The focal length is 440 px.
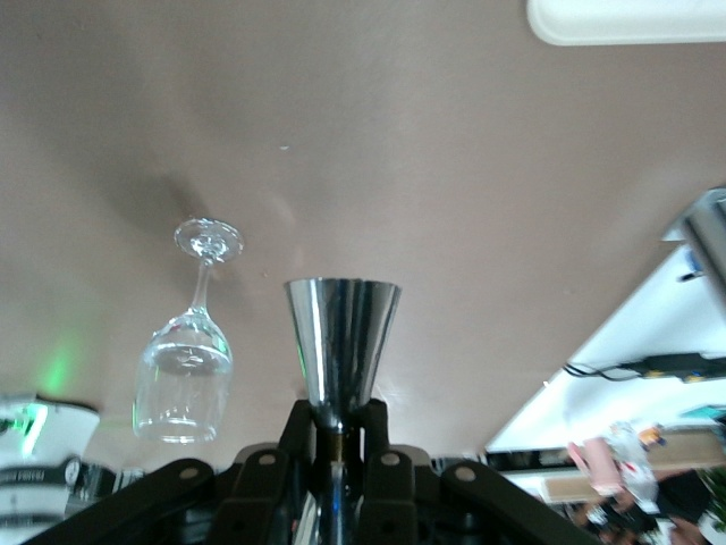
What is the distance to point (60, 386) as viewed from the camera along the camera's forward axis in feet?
2.553

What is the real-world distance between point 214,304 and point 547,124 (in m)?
0.433

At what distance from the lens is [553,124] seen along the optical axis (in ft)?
1.159

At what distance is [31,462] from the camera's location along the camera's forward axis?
2.562 ft

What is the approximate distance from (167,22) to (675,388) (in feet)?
3.854

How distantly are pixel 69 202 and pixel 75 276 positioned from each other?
0.441ft

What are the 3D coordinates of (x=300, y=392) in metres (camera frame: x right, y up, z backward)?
(-0.131, -0.225, -0.863)

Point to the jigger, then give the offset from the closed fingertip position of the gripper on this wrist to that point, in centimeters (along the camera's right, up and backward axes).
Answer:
[340,341], offset (0.3, 4.3, 3.0)

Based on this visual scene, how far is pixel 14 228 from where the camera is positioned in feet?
1.392

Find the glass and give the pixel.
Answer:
(185, 369)

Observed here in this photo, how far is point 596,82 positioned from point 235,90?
0.264m

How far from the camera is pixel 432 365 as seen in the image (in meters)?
0.783

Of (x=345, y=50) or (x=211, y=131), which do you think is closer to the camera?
(x=345, y=50)

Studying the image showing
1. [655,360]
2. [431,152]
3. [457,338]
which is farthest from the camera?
[655,360]

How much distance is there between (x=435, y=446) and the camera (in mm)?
1356

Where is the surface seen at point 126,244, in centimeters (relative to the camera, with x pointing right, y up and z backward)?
(-24.9, 3.4, -45.4)

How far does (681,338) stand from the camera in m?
0.743

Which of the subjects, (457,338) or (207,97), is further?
(457,338)

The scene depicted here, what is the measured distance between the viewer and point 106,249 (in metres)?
0.459
